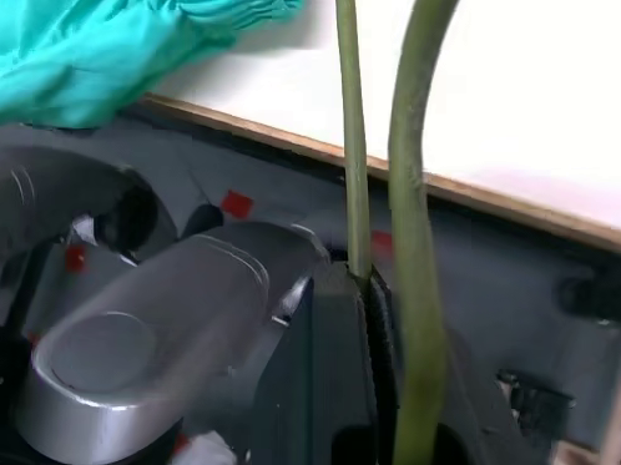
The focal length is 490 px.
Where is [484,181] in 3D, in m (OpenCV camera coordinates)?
(0.056, -0.016, 0.158)

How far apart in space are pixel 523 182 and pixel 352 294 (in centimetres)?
10.2

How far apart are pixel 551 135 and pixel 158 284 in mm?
232

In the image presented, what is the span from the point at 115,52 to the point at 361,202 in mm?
117

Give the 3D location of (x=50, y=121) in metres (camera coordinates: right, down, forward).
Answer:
(-0.100, -0.043, 0.188)

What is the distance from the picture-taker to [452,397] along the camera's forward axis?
0.062 meters

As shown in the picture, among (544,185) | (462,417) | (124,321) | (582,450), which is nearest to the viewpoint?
(462,417)

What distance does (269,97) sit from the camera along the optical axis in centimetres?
18.1

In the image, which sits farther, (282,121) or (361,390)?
(282,121)

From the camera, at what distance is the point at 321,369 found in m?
0.065

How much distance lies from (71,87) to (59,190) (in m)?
0.332

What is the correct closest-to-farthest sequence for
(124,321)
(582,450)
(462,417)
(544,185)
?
(462,417) < (544,185) < (124,321) < (582,450)

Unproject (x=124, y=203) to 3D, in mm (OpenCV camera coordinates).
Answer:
(-222, -34, 584)

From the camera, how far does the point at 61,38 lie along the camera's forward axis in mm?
167

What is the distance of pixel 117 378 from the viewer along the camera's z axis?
24.9 centimetres

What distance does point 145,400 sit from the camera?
24.8 cm

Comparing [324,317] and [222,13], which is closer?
[324,317]

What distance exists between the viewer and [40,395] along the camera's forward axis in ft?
0.805

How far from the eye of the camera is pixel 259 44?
18.1 cm

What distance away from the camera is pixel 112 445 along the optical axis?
0.808 feet

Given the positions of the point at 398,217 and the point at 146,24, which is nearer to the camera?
the point at 398,217

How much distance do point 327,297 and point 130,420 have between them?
208 mm
